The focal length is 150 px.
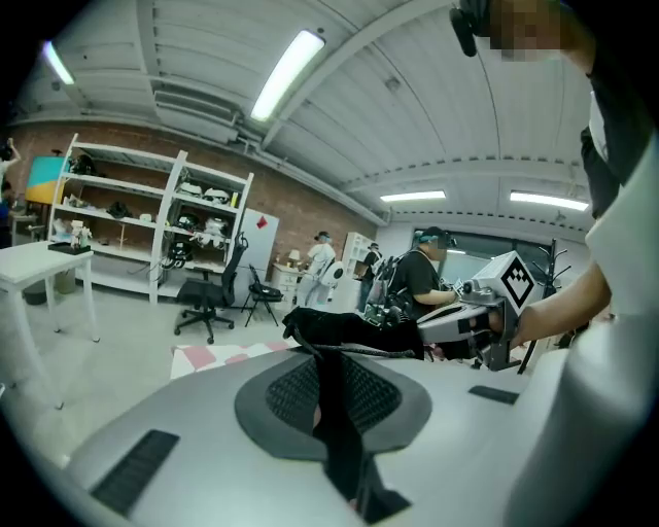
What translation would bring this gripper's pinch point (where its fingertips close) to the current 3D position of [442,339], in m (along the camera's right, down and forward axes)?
(0.136, 0.038, 0.049)

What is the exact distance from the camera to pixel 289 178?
9.231 feet

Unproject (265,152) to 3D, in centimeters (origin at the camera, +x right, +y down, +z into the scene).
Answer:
(-100.8, -184.7, 210.3)

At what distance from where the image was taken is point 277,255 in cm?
297.9

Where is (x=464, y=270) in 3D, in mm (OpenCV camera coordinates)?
(3289, 92, 3021)

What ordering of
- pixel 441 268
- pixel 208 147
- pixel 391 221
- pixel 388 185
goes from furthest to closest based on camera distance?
pixel 391 221 → pixel 441 268 → pixel 388 185 → pixel 208 147

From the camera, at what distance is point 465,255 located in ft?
10.006

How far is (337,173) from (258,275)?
8.285 ft

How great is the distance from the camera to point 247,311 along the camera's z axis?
2.194 m

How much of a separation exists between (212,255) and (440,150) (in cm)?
358.7

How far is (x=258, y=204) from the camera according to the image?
2.576 m

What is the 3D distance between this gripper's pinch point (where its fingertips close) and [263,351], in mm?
401

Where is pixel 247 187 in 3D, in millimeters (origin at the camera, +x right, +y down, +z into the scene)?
(-1089, -1077, 1866)

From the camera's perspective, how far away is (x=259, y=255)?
2.222 meters

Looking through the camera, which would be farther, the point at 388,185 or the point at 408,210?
the point at 408,210

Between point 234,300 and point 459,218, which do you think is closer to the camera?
point 234,300

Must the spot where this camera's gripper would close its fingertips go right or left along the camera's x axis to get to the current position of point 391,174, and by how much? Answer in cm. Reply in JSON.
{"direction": "right", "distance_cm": 112.3}

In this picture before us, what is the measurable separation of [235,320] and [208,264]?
869 millimetres

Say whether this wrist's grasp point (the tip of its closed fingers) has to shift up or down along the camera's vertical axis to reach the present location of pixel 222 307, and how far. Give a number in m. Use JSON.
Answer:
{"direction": "down", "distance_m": 0.382}

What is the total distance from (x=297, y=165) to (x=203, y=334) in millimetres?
3315

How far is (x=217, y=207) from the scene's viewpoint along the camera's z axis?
1700mm

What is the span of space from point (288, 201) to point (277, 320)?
221.7 centimetres

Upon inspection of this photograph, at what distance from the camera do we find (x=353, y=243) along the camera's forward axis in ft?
12.733

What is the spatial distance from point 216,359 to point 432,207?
4.283 metres

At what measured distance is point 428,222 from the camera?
3.664 metres

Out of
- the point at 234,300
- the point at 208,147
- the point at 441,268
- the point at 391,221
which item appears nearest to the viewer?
the point at 234,300

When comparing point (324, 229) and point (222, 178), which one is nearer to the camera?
point (222, 178)
